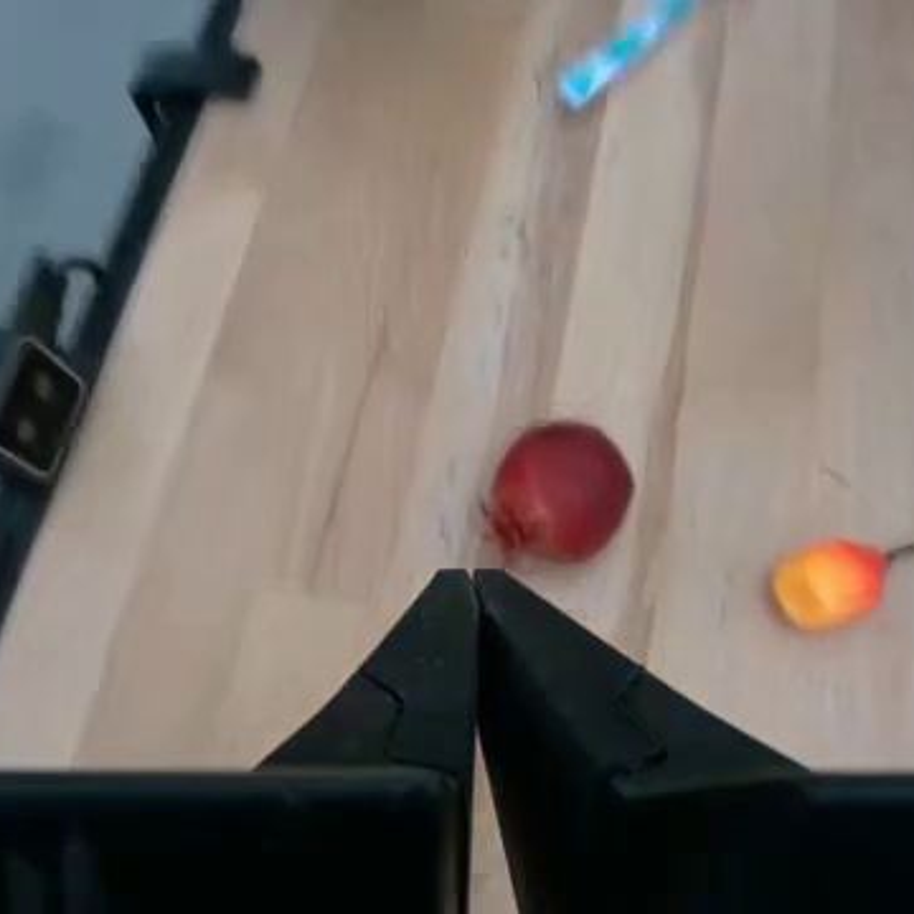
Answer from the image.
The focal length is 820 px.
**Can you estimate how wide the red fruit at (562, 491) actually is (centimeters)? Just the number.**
4.4

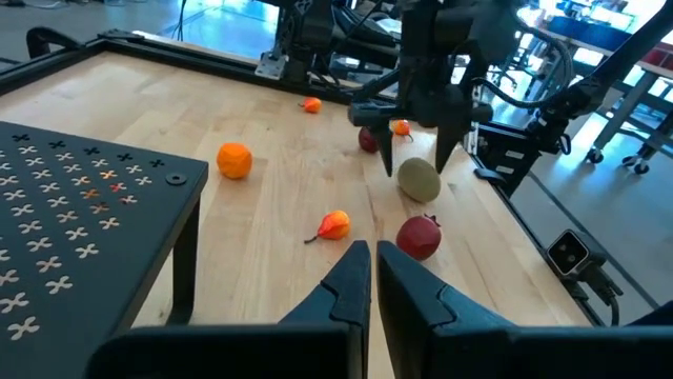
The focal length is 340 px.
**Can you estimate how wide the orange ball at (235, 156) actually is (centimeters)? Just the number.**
4.0

